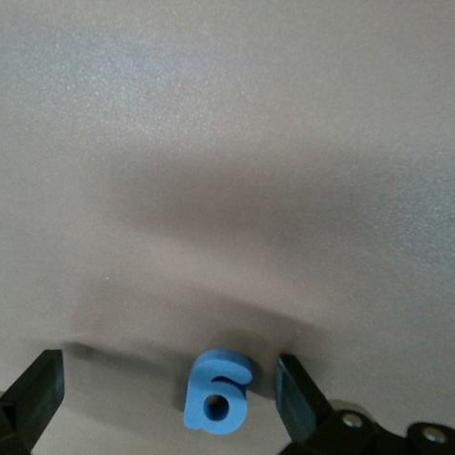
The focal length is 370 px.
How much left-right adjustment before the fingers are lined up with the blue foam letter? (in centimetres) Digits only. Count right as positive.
2.1
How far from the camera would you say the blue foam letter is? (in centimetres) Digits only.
13.7
